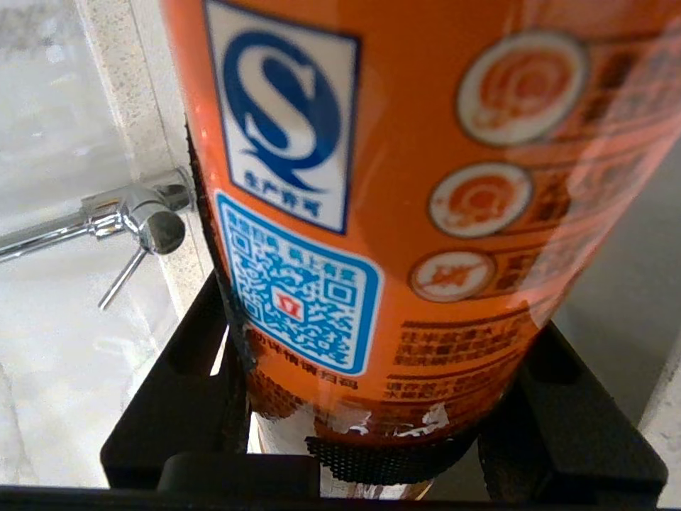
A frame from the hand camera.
Looking through the camera, point (235,284) is about 6.0 centimetres away.
The segment joining point (660,421) and point (47,162) has a length of 52.3 centimetres.
Between point (235,284) and point (110,140), the distance is 49.6 centimetres.
Going straight from point (8,213) to point (157,52) covers 22.4 centimetres.
Of the pair point (47,162) and point (660,421), the one farther out is point (47,162).
Measured from the camera, point (110,140) is 48.0 centimetres away.
The picture puts point (38,303) at a depth of 49.8 centimetres.
Point (8,213) lies at roughly 44.7 centimetres from the camera.
